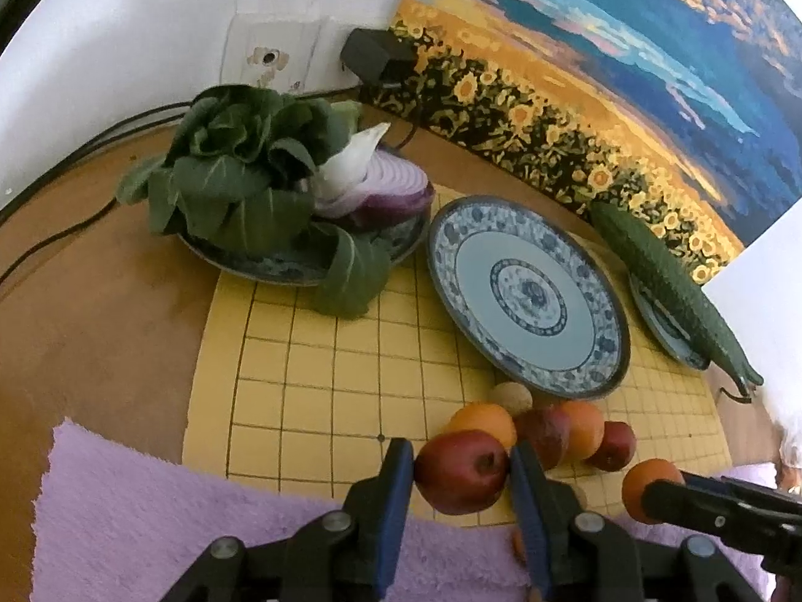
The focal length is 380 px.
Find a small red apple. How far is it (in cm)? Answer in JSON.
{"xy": [461, 467], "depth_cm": 11.1}
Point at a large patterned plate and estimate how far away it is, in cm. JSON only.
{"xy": [519, 287], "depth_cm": 26.6}
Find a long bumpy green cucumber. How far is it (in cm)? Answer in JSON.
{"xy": [628, 238], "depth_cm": 31.9}
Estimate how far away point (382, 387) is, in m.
0.186
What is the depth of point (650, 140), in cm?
30.9
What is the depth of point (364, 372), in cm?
18.5
